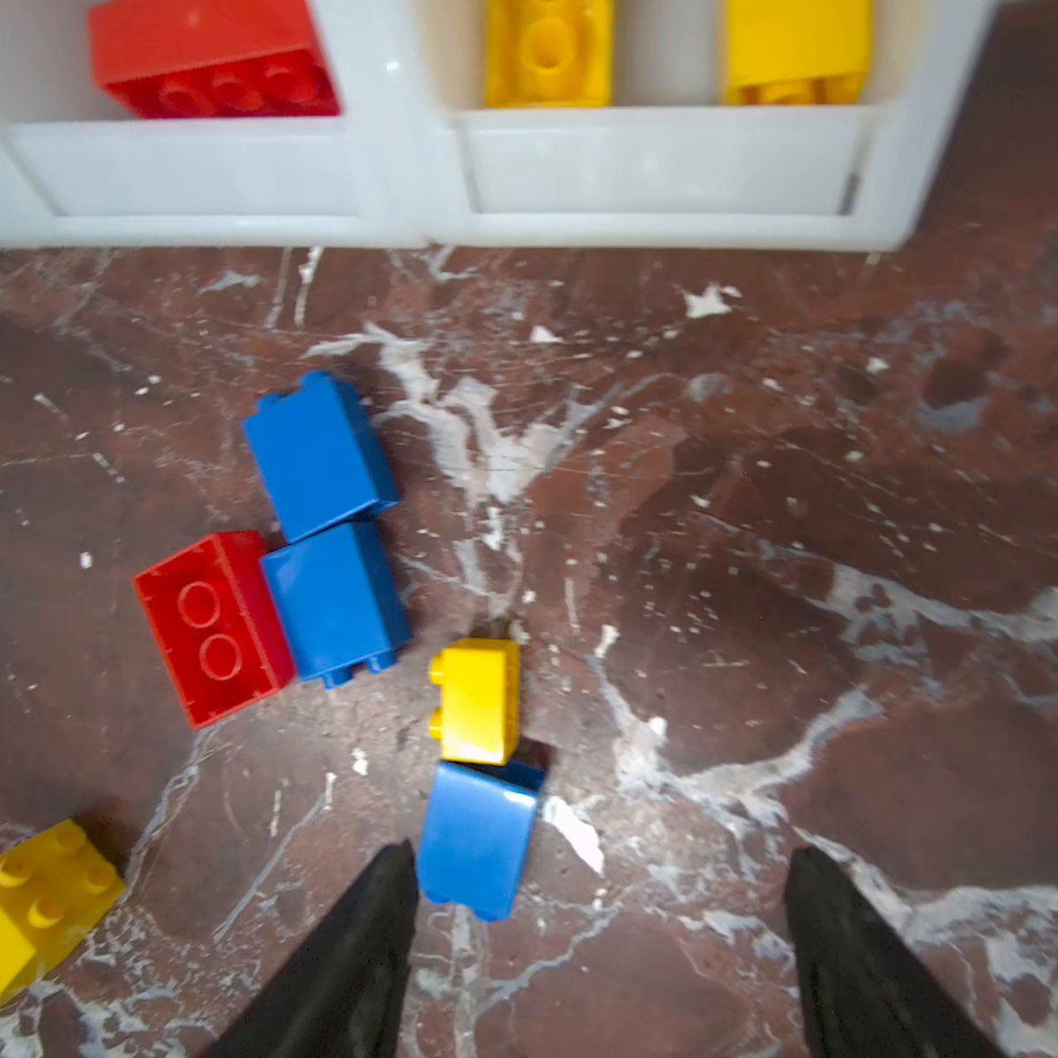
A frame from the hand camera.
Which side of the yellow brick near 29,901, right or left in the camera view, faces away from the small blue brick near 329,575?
left
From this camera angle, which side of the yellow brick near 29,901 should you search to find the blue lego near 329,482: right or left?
right
